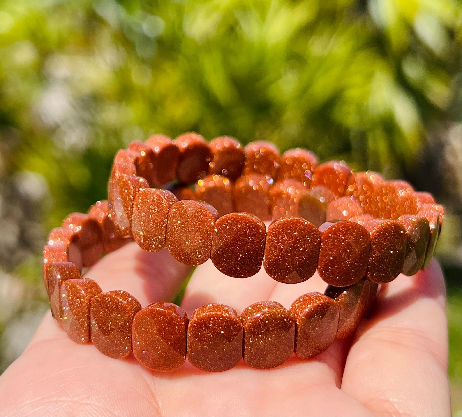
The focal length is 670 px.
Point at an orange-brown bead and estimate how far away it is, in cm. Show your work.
Position in the image: (267, 334)
Opposite edges: (266, 369), (268, 301)
Apparent size = sqrt((268 - 266)**2 + (369 - 301)**2) = 68 px
Actual size ~ 1.3 cm
Depth = focal length * actual size / apparent size = 670 * 1.3 / 68 = 12.8 cm
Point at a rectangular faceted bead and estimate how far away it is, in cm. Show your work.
Position in the image: (160, 336)
Opposite edges: (160, 301), (160, 370)
Apparent size = 370 - 301 = 69 px
Actual size ~ 1.4 cm
Depth = focal length * actual size / apparent size = 670 * 1.4 / 69 = 13.6 cm
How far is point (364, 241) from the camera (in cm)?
13.3
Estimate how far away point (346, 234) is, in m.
0.13
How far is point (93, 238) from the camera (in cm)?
16.5
